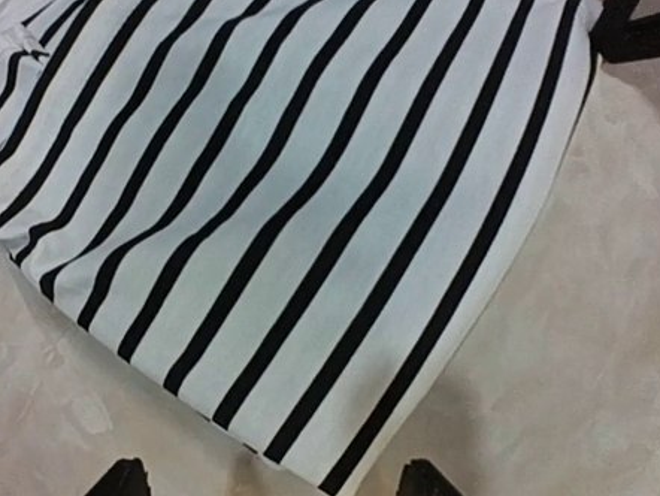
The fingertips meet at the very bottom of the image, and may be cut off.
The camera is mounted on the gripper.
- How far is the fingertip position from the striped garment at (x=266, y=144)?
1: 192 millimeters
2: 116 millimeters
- 2
